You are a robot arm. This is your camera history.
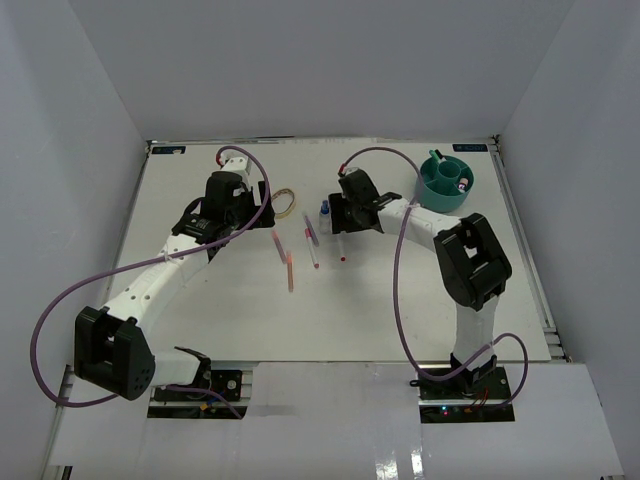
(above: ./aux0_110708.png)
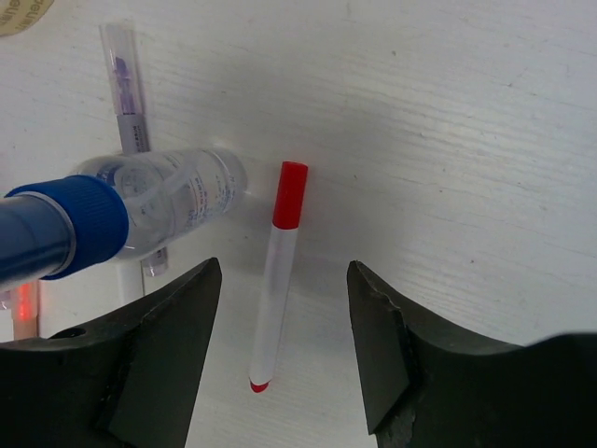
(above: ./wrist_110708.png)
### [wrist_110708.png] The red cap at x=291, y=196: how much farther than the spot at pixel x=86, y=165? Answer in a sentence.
My estimate is 75 mm.

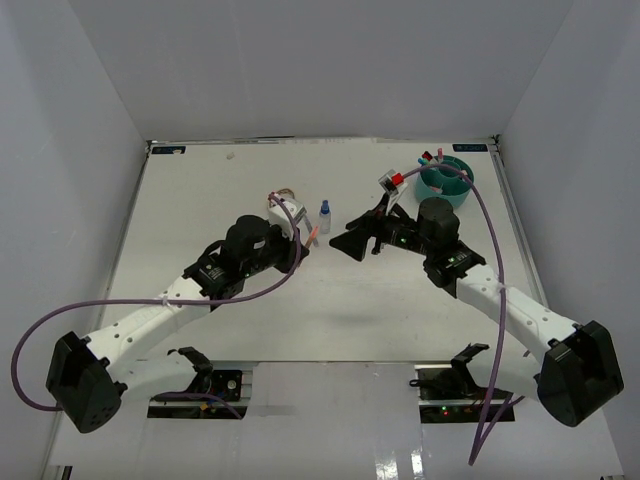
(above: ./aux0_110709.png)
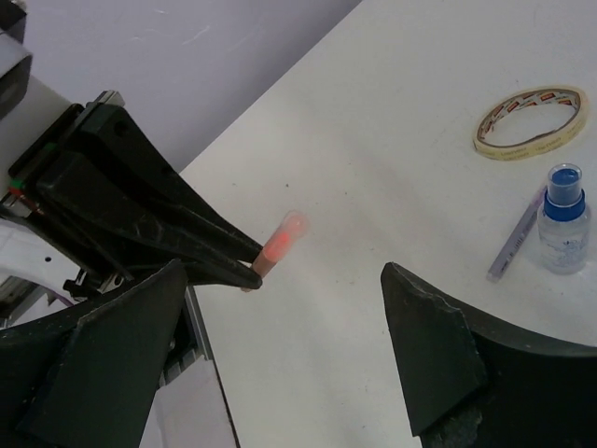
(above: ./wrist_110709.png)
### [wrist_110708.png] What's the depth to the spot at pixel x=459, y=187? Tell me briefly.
164 mm or so.

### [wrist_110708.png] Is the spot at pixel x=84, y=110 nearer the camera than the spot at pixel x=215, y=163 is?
no

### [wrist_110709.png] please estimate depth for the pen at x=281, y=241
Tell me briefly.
Around 182 mm.

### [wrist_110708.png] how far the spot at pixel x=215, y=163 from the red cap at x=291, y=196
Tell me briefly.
Close to 40 mm.

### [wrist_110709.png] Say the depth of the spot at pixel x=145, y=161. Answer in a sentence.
It's roughly 190 mm from the lens.

